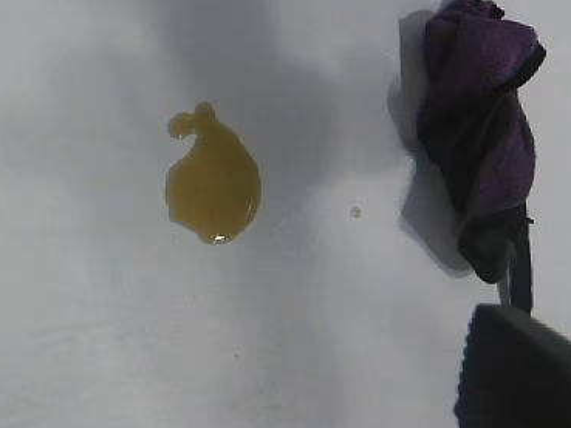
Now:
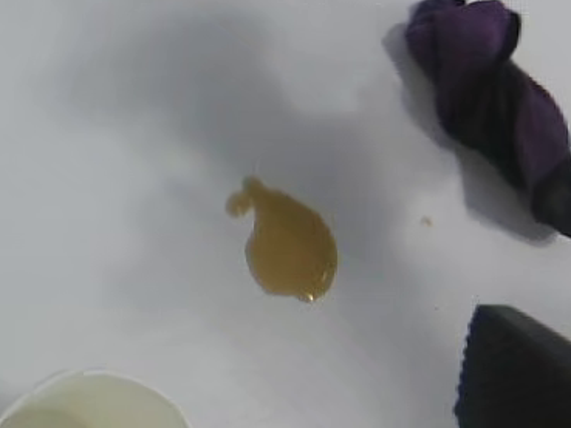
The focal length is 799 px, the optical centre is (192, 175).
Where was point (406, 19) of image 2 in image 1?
[435, 9]
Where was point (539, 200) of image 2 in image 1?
[470, 234]
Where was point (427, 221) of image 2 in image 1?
[357, 213]
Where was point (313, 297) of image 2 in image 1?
[216, 241]
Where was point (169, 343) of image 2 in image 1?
[54, 231]
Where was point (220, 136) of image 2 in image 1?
[193, 49]
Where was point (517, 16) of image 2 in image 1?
[543, 52]
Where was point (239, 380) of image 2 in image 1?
[107, 291]
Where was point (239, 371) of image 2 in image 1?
[111, 282]
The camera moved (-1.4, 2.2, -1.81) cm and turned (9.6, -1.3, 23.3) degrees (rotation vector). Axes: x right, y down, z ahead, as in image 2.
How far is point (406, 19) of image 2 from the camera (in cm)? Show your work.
Same point in image 1: (435, 9)
Lens distortion: small
Without the rotation = (435, 9) rotated by (-9.6, 1.3, -23.3) degrees = (390, 57)
Shift in y = 57 − 19 = 38 px
Pixels from centre = 57 − 175 = -118 px
Depth = (focal length × move down − pixels from centre × move ahead) / shift = (799 × 2.2 − (-118) × (-1.81)) / 38 = (1757.8 − 213.58) / 38 = 1544.22 / 38 = 40.6 cm
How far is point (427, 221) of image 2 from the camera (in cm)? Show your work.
Same point in image 1: (357, 213)
Lens distortion: small
Without the rotation = (357, 213) rotated by (-9.6, 1.3, -23.3) degrees = (407, 272)
Shift in y = 272 − 221 = 51 px
Pixels from centre = 272 − 175 = 97 px
Depth = (focal length × move down − pixels from centre × move ahead) / shift = (799 × 2.2 − 97 × (-1.81)) / 51 = (1757.8 − (-175.57)) / 51 = 1933.37 / 51 = 37.9 cm
